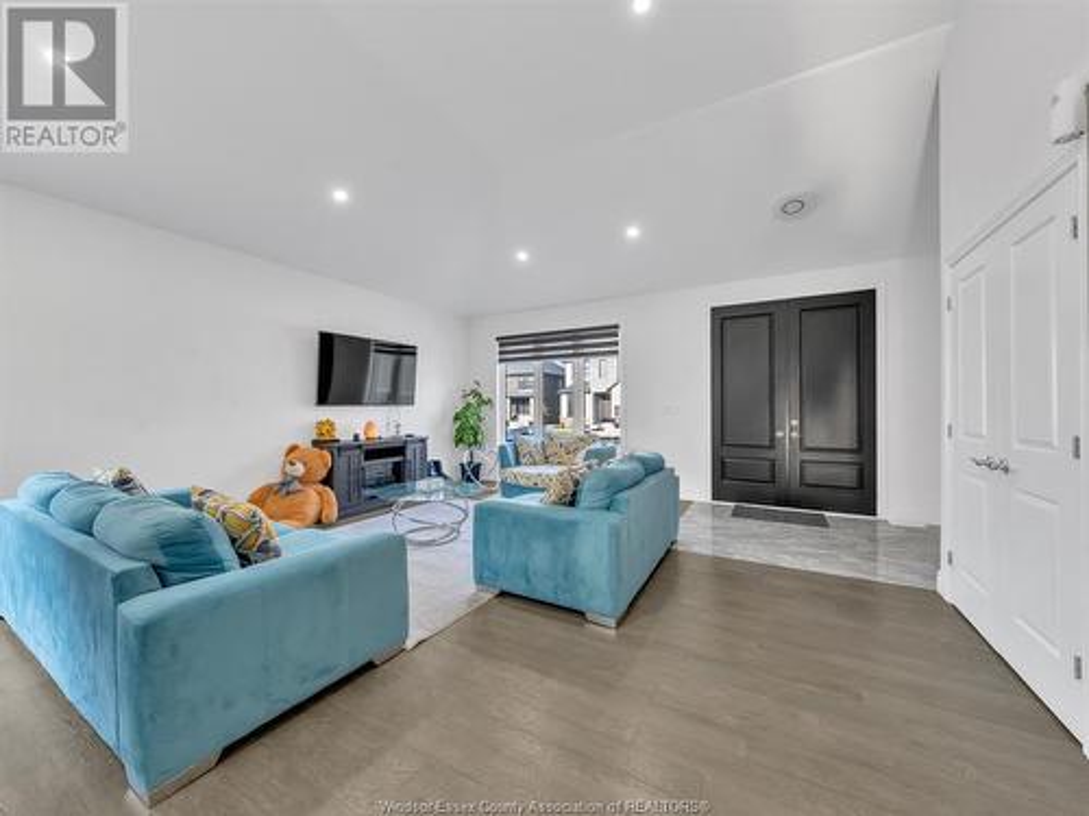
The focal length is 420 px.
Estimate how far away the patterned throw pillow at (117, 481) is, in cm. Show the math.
Edges: (95, 471), (149, 492)
Physical size: about 31.0 cm
Apparent size = sqrt((149 - 95)^2 + (492 - 471)^2) = 58 px
Distance = focal length * physical size / apparent size = 420 * 31.0 / 58 = 224.5 cm
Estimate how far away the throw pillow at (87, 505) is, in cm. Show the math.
Edges: (104, 484), (65, 527)
Physical size: about 23.6 cm
Apparent size = sqrt((104 - 65)^2 + (527 - 484)^2) = 58 px
Distance = focal length * physical size / apparent size = 420 * 23.6 / 58 = 170.9 cm
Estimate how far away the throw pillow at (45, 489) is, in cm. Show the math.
Edges: (16, 497), (81, 479)
Physical size: about 32.6 cm
Apparent size = sqrt((81 - 16)^2 + (497 - 479)^2) = 67 px
Distance = focal length * physical size / apparent size = 420 * 32.6 / 67 = 204.4 cm
